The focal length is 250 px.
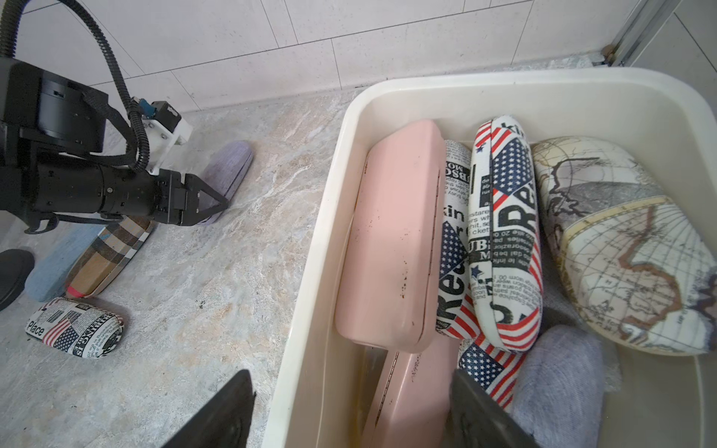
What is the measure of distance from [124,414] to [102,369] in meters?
0.080

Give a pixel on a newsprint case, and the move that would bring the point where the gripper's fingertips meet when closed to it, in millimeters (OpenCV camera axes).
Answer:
(75,333), offset (-386, 76, 260)

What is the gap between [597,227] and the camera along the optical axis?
14.7 cm

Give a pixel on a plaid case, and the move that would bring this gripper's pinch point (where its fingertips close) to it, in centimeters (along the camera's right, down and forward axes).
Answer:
(112, 252), offset (-38.8, -2.9, 32.0)

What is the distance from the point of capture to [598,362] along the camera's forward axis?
14.4 centimetres

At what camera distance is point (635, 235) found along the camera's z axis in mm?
139

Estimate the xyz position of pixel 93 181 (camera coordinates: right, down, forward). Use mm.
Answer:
(-263, -55, 261)

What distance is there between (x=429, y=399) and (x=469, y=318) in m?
0.088

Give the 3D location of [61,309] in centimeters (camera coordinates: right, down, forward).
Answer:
(-44.4, 10.3, 38.9)

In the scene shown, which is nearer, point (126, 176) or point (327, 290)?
point (327, 290)

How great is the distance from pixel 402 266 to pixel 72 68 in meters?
0.750

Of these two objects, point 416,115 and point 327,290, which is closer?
point 327,290

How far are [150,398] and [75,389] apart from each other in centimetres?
13.5

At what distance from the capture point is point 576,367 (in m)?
0.134

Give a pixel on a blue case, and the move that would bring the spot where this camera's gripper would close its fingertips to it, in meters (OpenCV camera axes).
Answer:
(58, 263), offset (-0.485, -0.011, 0.325)

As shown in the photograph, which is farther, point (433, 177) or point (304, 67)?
point (304, 67)

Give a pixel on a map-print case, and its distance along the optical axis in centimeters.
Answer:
(620, 248), 13.6 centimeters

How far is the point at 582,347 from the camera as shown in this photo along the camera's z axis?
140 mm

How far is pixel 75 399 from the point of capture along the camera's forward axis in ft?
1.177

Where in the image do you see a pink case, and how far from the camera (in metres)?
[392, 240], 0.172 metres

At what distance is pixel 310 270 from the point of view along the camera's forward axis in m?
0.167

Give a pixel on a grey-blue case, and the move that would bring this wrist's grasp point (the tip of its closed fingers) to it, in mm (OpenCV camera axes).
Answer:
(558,384), offset (111, 21, 37)

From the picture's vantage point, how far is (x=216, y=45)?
17.56 inches
